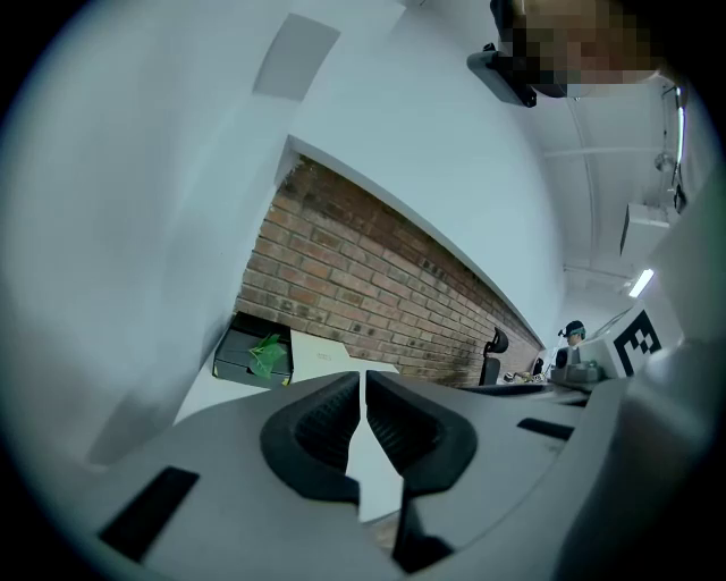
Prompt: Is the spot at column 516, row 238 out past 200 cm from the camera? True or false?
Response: false

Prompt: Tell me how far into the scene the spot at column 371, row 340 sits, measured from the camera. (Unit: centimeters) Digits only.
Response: 93.7

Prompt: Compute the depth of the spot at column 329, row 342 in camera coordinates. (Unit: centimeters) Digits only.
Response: 82.7

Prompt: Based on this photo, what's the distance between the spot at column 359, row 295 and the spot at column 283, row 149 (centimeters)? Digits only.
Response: 69.3

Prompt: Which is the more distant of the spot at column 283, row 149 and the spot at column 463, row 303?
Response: spot at column 463, row 303

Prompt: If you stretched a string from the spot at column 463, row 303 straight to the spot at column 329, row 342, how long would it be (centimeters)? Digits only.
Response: 101.8

